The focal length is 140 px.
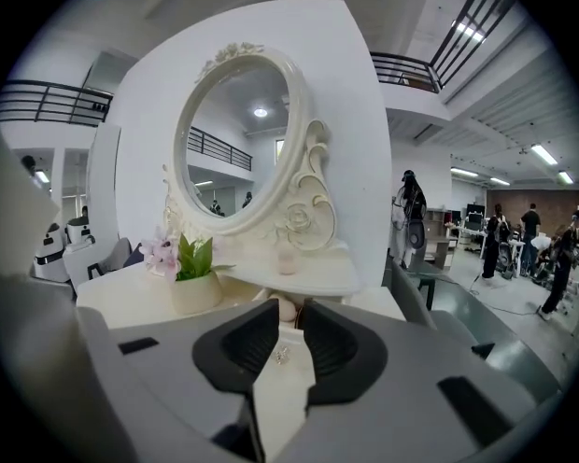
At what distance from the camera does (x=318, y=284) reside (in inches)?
8.68

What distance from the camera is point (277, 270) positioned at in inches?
10.53

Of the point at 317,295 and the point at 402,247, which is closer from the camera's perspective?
the point at 317,295

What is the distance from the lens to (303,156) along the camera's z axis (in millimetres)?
303

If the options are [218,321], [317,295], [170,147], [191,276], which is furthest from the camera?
[170,147]

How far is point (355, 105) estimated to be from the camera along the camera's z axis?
0.278m

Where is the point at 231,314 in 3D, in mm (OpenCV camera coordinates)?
(-37, 52, 78)

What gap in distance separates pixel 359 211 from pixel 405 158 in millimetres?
3528

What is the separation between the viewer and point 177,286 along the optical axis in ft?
0.776

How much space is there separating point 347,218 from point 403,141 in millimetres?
3686

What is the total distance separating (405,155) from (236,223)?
12.357 ft

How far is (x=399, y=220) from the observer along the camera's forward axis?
6.589ft

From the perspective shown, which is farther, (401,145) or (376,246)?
(401,145)

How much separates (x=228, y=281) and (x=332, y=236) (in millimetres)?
323

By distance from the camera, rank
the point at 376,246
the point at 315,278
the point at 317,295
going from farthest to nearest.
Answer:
the point at 376,246, the point at 315,278, the point at 317,295

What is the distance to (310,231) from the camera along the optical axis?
328 mm

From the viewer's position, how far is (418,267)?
6.361 ft

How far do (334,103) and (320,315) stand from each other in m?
0.456

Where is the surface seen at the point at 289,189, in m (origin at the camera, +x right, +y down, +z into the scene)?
(0.001, -0.100, 0.325)

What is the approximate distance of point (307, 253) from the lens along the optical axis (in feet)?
1.116

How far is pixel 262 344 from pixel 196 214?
47.2 centimetres

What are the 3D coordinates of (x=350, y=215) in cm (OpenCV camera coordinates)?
(15.3, -4.1, 33.6)

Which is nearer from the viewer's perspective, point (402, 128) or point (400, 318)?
point (400, 318)
